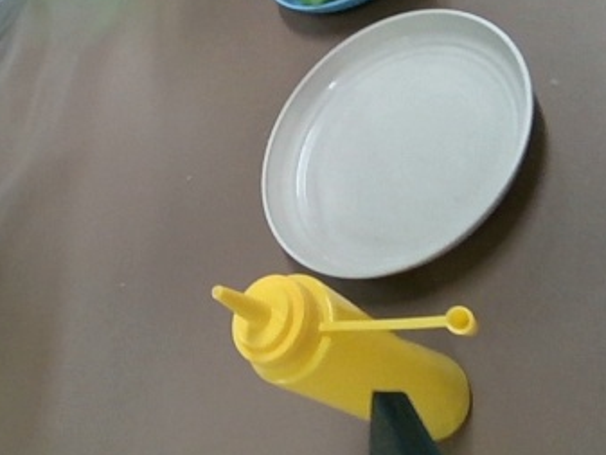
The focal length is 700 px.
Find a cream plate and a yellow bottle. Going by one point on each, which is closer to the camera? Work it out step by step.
Cream plate: pixel (400, 139), depth ≈ 47.3 cm
Yellow bottle: pixel (335, 369), depth ≈ 27.9 cm
Depths: 27.9 < 47.3
Closer: yellow bottle
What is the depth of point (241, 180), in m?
0.57
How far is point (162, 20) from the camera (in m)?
0.79
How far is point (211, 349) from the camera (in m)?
0.51
